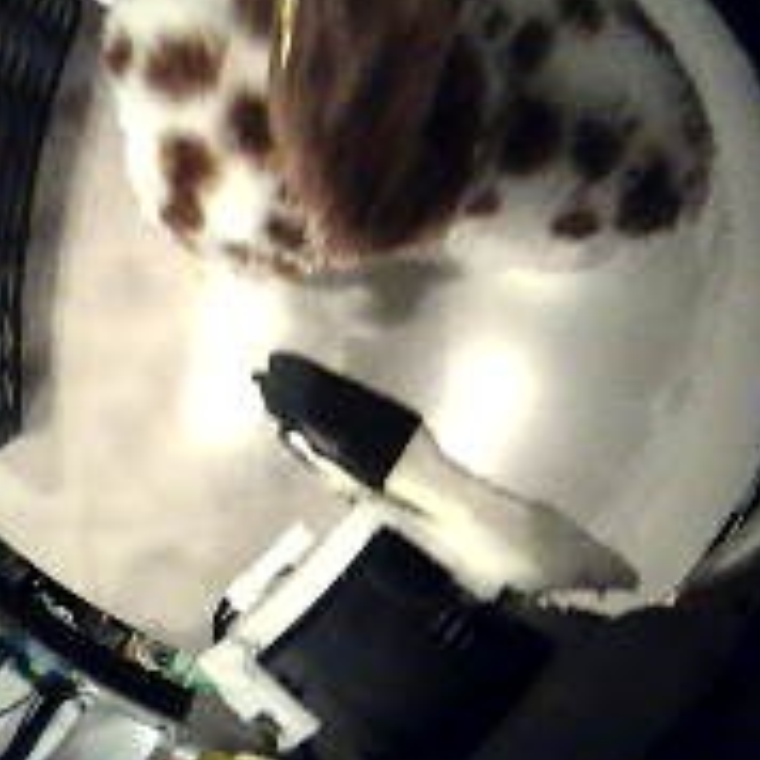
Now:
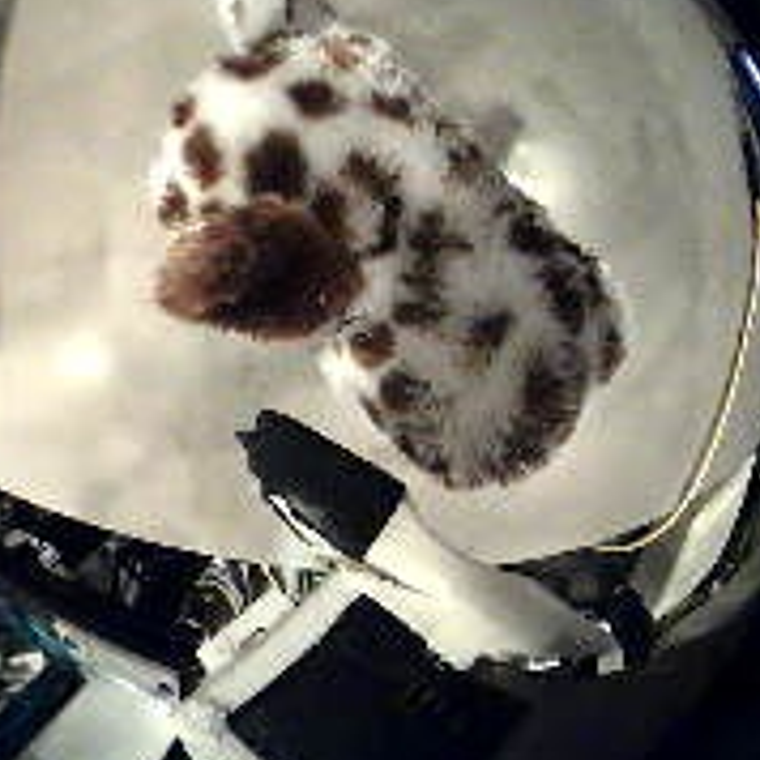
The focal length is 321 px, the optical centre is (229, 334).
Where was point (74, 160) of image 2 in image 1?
[212, 437]
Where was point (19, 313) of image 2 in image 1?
[89, 497]
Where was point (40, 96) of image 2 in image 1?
[165, 287]
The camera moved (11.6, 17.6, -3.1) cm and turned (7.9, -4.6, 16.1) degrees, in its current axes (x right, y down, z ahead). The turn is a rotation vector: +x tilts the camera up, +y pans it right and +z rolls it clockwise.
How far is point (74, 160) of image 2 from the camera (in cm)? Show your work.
Same point in image 1: (212, 437)
Lens distortion: too large to triangulate
Depth by eye ≈ 17.2 cm
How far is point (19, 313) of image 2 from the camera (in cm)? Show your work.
Same point in image 1: (89, 497)
Lens distortion: too large to triangulate
Depth by eye ≈ 21.7 cm
